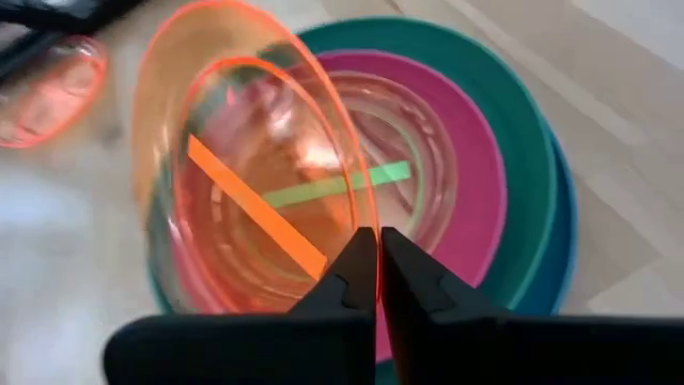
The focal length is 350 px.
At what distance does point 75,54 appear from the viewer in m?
0.440

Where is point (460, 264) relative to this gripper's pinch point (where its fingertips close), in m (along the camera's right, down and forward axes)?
(0.045, 0.015, 0.056)

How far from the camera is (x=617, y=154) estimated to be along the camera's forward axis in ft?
0.670

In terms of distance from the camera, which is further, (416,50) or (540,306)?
(416,50)

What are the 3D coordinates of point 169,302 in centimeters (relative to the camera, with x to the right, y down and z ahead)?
(-10.1, 6.4, 20.2)

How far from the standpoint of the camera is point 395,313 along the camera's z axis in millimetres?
84

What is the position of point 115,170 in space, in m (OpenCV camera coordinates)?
(-0.217, -0.021, 0.330)

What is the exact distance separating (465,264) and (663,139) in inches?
5.86

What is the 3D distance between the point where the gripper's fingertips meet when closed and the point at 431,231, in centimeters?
7.8

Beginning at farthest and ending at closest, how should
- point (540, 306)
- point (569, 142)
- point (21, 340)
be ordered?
1. point (21, 340)
2. point (569, 142)
3. point (540, 306)

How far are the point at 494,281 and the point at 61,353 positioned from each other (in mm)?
312

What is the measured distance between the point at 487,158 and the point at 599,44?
0.144 m

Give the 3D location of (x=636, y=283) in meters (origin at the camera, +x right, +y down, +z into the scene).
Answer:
(0.150, 0.047, 0.176)

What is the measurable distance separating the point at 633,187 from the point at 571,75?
0.284 feet

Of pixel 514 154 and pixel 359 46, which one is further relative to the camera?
pixel 359 46

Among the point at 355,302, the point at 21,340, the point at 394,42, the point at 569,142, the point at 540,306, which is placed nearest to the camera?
the point at 355,302

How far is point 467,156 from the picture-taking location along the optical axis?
0.185m

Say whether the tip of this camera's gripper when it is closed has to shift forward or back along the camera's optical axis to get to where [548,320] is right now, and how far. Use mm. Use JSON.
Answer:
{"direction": "back", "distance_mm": 72}

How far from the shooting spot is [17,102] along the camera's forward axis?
1.440 ft

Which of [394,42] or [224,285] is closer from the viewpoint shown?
[224,285]

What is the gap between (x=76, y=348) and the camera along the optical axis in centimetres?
25.9

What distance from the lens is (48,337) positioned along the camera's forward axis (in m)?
0.271

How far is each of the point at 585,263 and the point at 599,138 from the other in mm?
80

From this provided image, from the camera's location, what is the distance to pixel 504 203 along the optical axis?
0.170 metres

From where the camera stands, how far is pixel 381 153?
22.1cm

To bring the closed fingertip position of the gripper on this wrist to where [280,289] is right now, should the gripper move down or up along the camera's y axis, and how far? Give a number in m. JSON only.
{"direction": "down", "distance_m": 0.026}

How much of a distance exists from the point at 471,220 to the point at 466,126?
0.054 m
